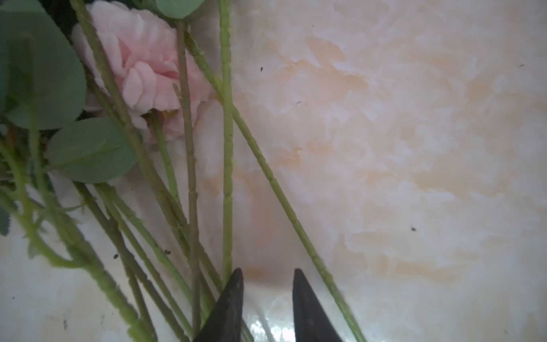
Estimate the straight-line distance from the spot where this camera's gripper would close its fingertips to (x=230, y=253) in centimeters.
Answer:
3.5

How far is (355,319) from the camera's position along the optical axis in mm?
114

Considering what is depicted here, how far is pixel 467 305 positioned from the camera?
0.363ft

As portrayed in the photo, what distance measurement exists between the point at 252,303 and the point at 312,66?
0.15 m

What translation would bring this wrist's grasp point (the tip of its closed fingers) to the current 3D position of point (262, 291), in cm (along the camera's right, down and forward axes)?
(-0.2, 1.9, 2.5)

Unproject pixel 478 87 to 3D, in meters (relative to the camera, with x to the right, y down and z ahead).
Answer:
(0.134, -0.049, 0.120)

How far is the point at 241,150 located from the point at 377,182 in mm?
89

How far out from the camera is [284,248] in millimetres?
121

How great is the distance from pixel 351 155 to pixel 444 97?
0.07 metres

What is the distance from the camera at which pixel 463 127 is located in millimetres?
119

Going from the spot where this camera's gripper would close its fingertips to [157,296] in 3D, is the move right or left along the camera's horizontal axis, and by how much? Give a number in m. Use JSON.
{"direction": "left", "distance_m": 0.065}

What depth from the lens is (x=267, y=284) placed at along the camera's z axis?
11.9 cm

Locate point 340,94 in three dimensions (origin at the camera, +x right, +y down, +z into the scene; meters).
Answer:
(0.049, -0.047, 0.127)

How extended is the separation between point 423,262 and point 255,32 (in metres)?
0.18

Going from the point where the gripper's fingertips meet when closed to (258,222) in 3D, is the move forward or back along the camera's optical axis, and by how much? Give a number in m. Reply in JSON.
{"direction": "forward", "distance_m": 0.029}

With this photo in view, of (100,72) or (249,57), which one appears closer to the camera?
(100,72)

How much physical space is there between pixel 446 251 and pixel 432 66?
0.11 m

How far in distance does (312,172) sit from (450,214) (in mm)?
85

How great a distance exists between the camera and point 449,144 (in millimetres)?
119

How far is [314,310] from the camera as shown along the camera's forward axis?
0.07m

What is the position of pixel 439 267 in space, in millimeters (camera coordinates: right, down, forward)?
(103, 53, 113)

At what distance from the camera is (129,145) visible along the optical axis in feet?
0.34

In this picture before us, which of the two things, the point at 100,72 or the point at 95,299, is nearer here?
the point at 100,72

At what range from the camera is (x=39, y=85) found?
0.277ft
